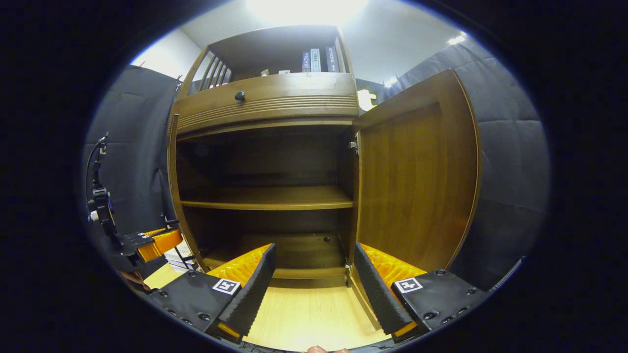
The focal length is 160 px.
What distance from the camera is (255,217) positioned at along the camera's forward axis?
69.1cm

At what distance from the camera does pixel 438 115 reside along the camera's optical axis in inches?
4.29

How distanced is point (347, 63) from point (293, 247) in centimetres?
75.3

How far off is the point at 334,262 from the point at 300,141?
0.560 metres

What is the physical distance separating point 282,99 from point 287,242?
60.3 centimetres

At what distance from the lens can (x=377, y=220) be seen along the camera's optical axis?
264 mm

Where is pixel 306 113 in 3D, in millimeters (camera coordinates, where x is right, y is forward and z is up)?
(-19, 321, 170)

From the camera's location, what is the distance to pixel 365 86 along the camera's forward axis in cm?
103.8

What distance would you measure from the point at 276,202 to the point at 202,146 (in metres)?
0.420

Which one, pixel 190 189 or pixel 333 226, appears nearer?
pixel 190 189

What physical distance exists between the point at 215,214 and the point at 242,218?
148 mm

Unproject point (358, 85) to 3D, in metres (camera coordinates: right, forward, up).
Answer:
(0.358, 1.028, 0.884)

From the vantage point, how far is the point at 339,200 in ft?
1.315

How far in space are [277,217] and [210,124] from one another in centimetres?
53.9

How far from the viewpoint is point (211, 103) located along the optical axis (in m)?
0.299

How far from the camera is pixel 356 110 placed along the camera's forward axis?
324 millimetres

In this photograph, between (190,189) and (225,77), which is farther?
(225,77)

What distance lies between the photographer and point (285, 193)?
1.620ft

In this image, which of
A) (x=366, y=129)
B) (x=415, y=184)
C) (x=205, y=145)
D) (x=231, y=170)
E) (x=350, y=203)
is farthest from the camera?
(x=231, y=170)

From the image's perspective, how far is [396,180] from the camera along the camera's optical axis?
0.208 meters

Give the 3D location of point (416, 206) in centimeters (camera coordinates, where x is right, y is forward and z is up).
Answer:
(12.3, 16.0, -3.5)

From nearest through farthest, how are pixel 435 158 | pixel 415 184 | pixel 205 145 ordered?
pixel 435 158, pixel 415 184, pixel 205 145

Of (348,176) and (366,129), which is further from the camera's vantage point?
(348,176)
